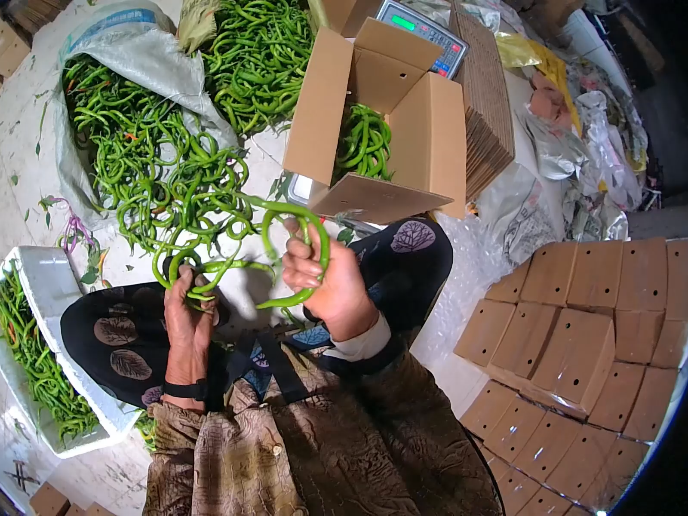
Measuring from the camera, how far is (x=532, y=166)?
3.525 feet

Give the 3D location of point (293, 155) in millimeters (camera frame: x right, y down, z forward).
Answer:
(-72, -151, 365)

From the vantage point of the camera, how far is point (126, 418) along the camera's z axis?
427mm

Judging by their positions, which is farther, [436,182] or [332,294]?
[436,182]

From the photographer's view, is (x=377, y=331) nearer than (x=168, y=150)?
Yes

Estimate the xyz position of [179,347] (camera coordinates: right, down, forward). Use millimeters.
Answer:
(-221, 127, 297)

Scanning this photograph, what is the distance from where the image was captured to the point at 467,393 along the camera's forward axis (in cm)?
96.6

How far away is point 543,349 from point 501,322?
0.719 ft

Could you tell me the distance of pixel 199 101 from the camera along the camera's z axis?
474mm

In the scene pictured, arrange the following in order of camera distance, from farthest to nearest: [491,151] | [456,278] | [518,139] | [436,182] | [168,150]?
[518,139], [456,278], [168,150], [491,151], [436,182]

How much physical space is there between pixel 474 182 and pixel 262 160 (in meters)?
0.633

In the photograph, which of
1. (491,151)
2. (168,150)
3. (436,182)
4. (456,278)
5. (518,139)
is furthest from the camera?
(518,139)

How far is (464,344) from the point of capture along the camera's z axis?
89.8cm

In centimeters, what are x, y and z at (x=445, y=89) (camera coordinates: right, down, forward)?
(24.5, -37.2, 48.3)

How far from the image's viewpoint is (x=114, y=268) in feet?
1.843

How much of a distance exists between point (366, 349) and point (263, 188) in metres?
0.558

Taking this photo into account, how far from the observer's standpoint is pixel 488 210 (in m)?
0.831

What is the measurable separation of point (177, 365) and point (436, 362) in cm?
79.3

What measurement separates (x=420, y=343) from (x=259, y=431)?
0.663 meters

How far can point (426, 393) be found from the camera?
1.084ft

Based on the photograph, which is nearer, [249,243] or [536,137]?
[249,243]

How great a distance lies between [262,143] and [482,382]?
1280 millimetres

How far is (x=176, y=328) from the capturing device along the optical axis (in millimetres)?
296
